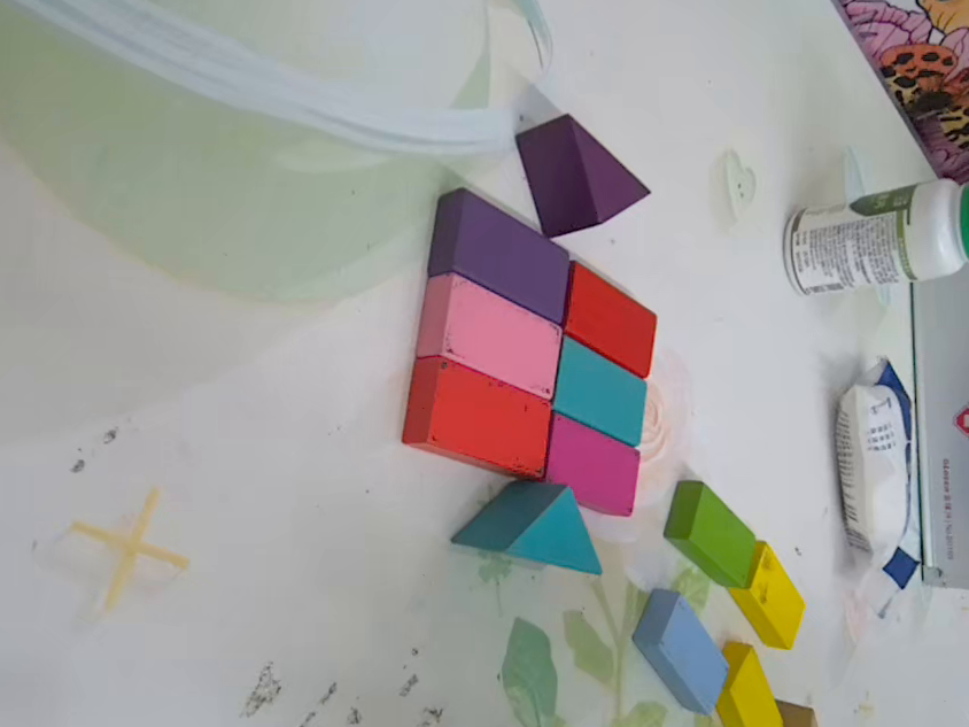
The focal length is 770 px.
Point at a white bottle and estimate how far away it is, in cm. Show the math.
Location: (930, 229)
Edges: (888, 190), (909, 280)
Span in pixels = sqrt((909 - 888)**2 + (280 - 190)**2) = 92 px
True span ~ 4.8 cm
Depth = focal length * true span / span in pixels = 770 * 4.8 / 92 = 40.2 cm
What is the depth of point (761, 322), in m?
0.453
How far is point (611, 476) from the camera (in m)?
0.334
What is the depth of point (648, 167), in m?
0.378
